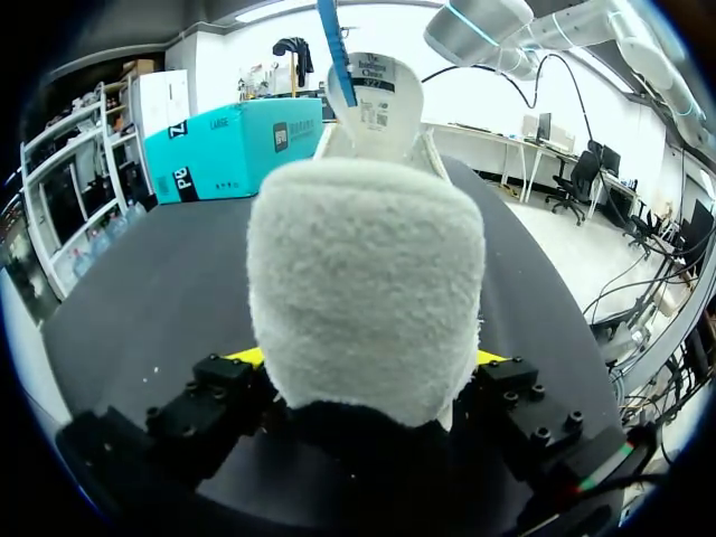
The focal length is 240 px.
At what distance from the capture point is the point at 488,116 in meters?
2.320

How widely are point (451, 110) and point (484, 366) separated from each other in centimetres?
321.9

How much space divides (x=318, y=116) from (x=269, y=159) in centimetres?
29.0

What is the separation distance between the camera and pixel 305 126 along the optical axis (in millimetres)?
489

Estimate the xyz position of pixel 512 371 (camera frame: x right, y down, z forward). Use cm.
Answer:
(5.1, 3.7, 6.3)

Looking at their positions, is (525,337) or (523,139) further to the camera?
(523,139)

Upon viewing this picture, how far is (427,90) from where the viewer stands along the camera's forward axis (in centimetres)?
227.0

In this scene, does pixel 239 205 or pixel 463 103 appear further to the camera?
pixel 463 103

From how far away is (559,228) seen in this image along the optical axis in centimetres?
183.5

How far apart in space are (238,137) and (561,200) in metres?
3.478

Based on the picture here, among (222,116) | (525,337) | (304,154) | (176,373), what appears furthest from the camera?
(304,154)

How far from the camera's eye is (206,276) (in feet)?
0.622

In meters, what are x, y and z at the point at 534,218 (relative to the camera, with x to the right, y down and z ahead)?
(1.797, -0.466, 1.976)

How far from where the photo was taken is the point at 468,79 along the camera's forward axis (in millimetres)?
2069

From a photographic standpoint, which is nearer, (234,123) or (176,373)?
(176,373)

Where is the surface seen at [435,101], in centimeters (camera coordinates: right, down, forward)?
(90.7, -202.9, 234.9)

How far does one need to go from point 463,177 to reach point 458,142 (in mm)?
2955

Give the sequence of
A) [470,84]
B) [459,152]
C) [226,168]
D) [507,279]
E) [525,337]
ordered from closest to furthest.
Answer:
[525,337] < [507,279] < [226,168] < [470,84] < [459,152]

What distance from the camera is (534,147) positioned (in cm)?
193.2

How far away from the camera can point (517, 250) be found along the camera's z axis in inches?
8.90

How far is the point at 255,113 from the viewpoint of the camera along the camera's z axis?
28.8cm

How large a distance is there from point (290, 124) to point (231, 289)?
15.29 inches

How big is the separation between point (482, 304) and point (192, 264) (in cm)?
28.0
